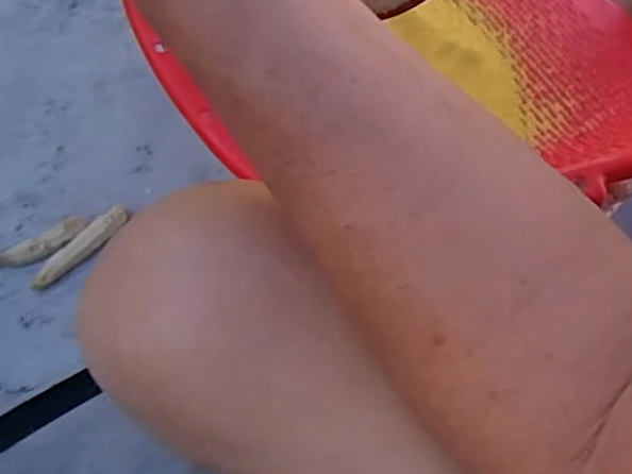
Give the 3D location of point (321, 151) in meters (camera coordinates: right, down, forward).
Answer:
(0.001, -0.022, 0.163)

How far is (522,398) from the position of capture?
0.502ft

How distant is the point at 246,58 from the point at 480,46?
1.757ft

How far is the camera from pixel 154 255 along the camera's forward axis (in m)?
0.199

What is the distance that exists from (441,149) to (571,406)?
0.229 ft

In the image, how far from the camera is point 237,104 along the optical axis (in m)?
0.166

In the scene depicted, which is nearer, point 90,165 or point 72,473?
point 72,473

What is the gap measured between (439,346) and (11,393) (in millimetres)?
639

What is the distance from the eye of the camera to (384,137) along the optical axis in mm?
162

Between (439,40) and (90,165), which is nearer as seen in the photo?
(439,40)

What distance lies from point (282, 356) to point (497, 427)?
65 millimetres

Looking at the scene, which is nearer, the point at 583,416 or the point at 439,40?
the point at 583,416

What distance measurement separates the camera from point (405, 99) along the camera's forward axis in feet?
0.550

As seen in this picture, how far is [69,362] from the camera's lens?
682 mm

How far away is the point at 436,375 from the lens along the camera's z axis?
162 millimetres

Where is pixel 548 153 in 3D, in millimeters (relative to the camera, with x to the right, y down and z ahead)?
(212, -76, 586)

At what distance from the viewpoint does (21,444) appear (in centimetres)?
63.9

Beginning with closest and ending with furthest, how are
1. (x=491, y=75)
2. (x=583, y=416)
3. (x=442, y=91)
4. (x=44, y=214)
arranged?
(x=583, y=416) → (x=442, y=91) → (x=491, y=75) → (x=44, y=214)

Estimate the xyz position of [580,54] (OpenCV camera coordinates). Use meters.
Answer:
(0.262, -0.181, 0.638)

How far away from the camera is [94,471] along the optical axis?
0.624 m

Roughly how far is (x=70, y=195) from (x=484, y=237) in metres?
0.703

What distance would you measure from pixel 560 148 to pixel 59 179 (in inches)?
22.54

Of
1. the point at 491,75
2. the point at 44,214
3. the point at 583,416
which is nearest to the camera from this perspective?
the point at 583,416
